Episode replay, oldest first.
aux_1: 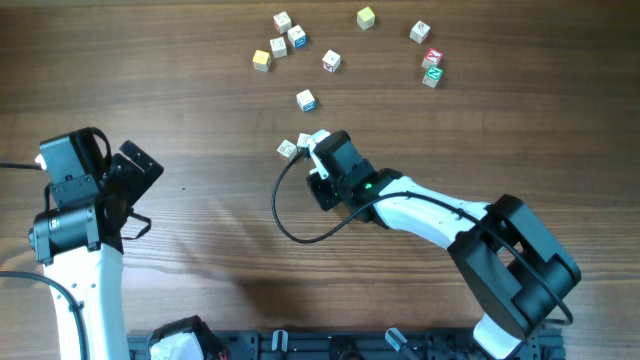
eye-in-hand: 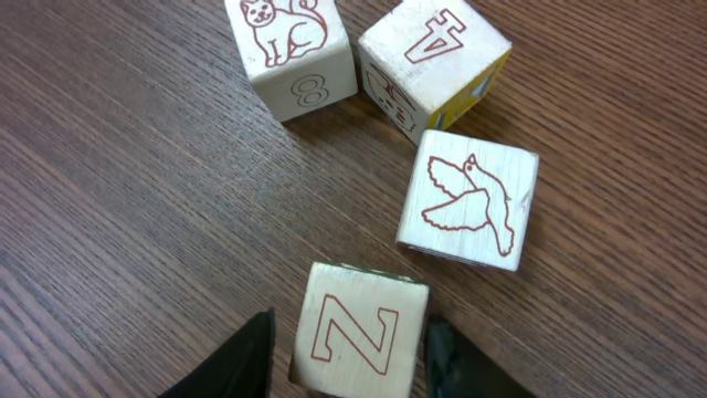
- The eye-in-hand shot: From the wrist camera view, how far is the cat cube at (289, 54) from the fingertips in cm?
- 7.7 cm
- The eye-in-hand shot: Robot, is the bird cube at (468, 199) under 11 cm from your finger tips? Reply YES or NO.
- YES
